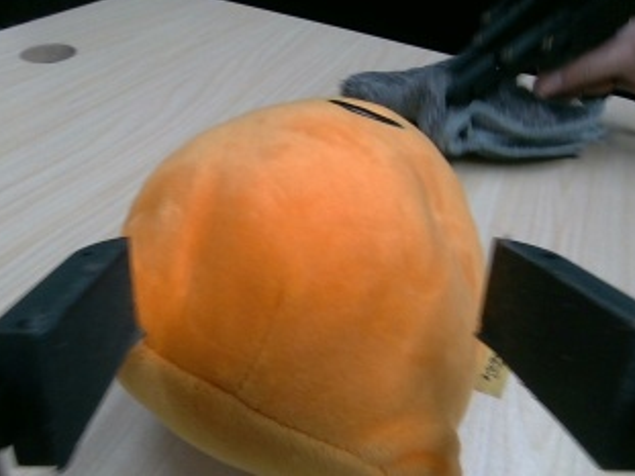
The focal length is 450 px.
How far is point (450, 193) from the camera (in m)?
0.130
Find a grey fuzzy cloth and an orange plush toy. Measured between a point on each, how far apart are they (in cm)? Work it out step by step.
Grey fuzzy cloth: pixel (511, 125), depth ~ 30.3 cm
Orange plush toy: pixel (307, 254), depth ~ 10.3 cm
Gap across the image ~ 17.6 cm
Depth gap = 30.3 - 10.3 = 20.0 cm
Total distance = sqrt(gap across the image**2 + depth gap**2) = sqrt(17.6**2 + 20.0**2) = 26.6 cm
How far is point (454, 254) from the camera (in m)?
0.111
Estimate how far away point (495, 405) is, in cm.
18.5
